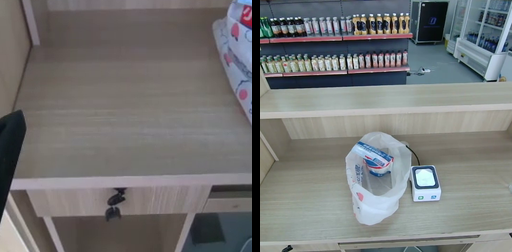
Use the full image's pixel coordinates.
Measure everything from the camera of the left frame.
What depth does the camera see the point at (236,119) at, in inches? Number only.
18.7
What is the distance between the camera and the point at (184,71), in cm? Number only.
54.4
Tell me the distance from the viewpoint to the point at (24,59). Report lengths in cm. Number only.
54.0
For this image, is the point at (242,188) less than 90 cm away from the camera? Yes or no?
yes
